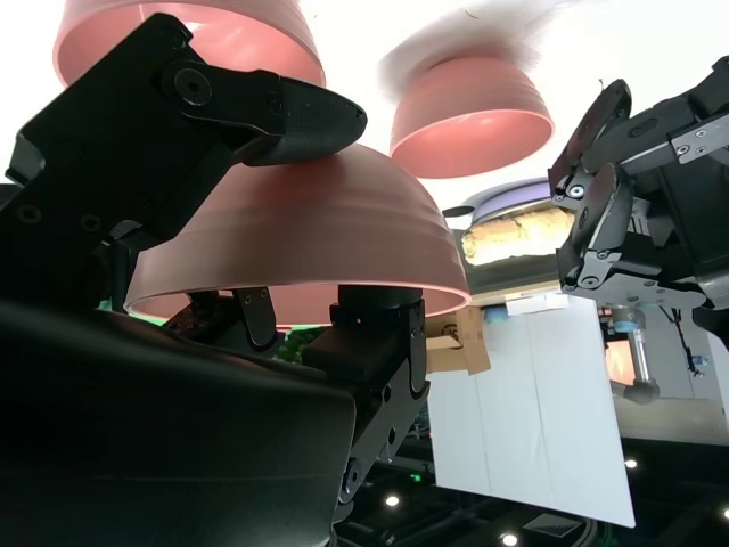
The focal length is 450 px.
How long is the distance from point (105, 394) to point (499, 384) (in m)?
2.23

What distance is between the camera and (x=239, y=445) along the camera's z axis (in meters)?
0.07

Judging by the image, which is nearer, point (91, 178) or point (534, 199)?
point (91, 178)

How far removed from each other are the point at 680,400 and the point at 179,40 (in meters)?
4.37

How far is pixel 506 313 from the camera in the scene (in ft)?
6.96

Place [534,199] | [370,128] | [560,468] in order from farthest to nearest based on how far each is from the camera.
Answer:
[560,468] → [534,199] → [370,128]

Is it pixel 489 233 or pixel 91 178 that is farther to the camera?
pixel 489 233

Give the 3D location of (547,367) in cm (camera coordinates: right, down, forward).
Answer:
(79.2, 40.2, 197.0)

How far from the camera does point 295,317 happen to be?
232mm

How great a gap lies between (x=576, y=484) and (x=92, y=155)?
2.19 m

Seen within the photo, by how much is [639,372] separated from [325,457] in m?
2.27

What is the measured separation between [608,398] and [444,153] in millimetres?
1790

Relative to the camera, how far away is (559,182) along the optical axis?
24.7 cm

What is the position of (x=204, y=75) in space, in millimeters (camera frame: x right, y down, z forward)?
(-30, -37, 82)

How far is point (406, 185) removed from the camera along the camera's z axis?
0.443ft

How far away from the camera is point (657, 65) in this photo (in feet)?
1.17

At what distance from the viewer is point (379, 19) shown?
0.27 meters

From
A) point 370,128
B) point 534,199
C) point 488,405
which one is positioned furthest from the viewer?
point 488,405

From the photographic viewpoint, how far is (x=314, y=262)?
0.11 meters

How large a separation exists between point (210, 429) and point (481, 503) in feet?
13.77

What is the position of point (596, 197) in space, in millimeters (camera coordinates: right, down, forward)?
(104, -36, 202)

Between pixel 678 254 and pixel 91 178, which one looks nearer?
pixel 91 178

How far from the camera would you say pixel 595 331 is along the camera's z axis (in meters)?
1.85
